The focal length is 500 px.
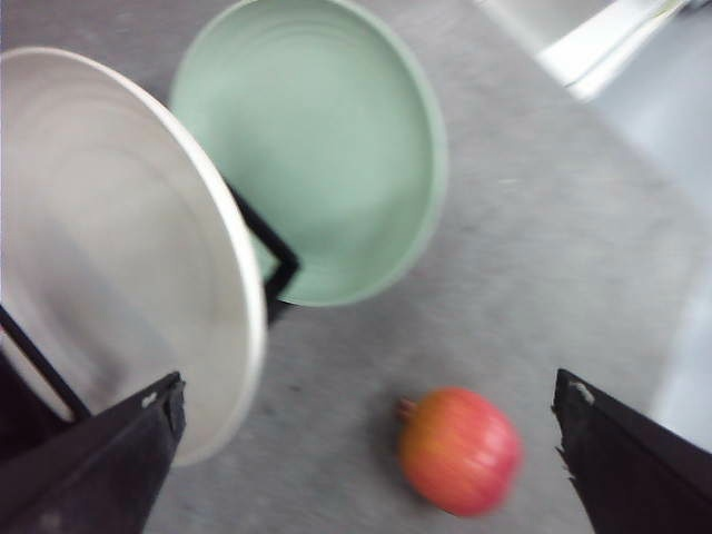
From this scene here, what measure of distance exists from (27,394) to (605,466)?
299mm

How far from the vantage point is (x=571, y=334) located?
50.8cm

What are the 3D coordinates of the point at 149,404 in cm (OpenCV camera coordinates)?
(-4.6, 2.9, 10.5)

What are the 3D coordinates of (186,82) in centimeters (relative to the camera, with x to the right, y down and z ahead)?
(-12.8, -12.8, 35.4)

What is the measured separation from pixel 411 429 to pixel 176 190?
0.716 feet

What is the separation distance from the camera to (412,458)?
337mm

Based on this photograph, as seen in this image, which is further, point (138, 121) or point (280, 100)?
point (280, 100)

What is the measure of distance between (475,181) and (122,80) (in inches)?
16.42

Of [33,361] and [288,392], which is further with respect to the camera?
[288,392]

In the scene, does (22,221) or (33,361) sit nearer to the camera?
(33,361)

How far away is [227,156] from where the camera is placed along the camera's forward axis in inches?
14.75

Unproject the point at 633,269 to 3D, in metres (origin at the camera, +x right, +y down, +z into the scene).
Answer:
(0.311, 0.004, 0.600)

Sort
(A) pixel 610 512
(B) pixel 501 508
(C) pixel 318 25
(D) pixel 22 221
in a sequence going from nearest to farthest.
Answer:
(A) pixel 610 512, (D) pixel 22 221, (C) pixel 318 25, (B) pixel 501 508

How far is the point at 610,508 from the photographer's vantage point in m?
0.097

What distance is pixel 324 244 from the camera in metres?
0.367

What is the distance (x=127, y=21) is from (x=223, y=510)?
0.427 m

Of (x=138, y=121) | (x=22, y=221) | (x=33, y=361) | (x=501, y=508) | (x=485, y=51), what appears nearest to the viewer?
(x=138, y=121)

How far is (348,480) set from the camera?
355mm

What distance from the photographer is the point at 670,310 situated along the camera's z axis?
1.939ft

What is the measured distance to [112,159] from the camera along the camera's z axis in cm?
25.0

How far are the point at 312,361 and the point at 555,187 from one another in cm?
39.1

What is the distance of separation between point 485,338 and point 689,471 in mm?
387

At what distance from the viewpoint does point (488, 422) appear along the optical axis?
0.342 metres
